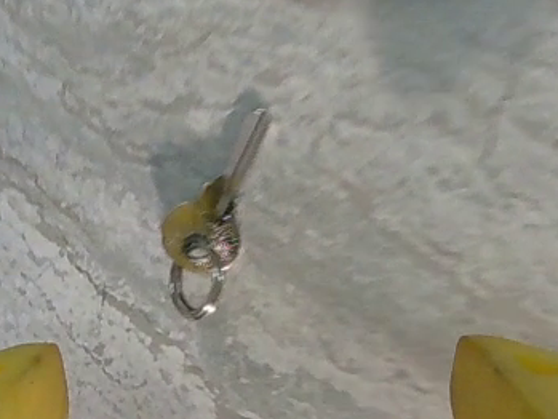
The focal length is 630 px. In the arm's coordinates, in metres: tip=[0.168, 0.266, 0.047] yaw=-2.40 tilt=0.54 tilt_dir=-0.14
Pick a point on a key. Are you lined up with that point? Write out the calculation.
Key: pixel (211, 215)
Going straight down, the gripper lands at: (309, 315)
Gap right in the picture ≈ -0.018 m
Gap up in the picture ≈ 0.019 m
Picture right, in the arm's axes = (cos(yaw), sin(yaw)) = (cos(-2.40), sin(-2.40)) = (-0.737, -0.675)
Picture up, in the arm's axes = (-sin(yaw), cos(yaw)) = (0.675, -0.737)
Move = gap right * picture right + gap up * picture up = -0.018 * (-0.737, -0.675) + 0.019 * (0.675, -0.737) = (0.026, -0.002) m
New position = tip + move = (0.168, 0.266) + (0.026, -0.002) = (0.194, 0.264) m
Length of the move = sqrt(0.026^2 + (-0.002)^2) = 0.026 m
Lined up (within 0.02 m)? 0.026 >= 0.02, so no
